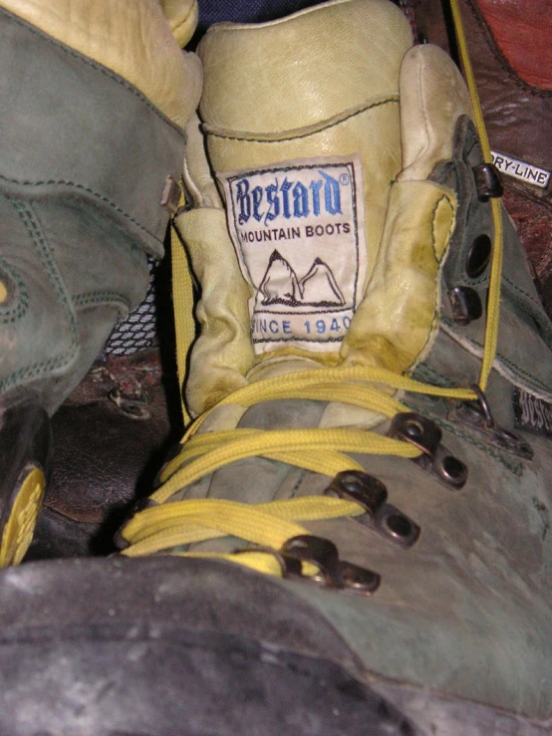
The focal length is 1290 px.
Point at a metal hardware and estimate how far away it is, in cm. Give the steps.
Pixel: (325, 566)
Endpoints: (282, 547), (377, 587)
Size in pixels = sqrt((377 - 282)**2 + (587 - 547)**2) = 103 px
Physical size ~ 2.5 cm
Depth = focal length * physical size / size in pixels = 1290 * 2.5 / 103 = 31.3 cm
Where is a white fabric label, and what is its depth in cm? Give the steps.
Pixel: (300, 249)
Endpoints: (294, 161), (308, 349)
Size in pixels = sqrt((308 - 294)**2 + (349 - 161)**2) = 189 px
Physical size ~ 5.6 cm
Depth = focal length * physical size / size in pixels = 1290 * 5.6 / 189 = 38.2 cm
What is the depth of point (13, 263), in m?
0.337
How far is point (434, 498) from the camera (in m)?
0.358
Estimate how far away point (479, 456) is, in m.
0.380
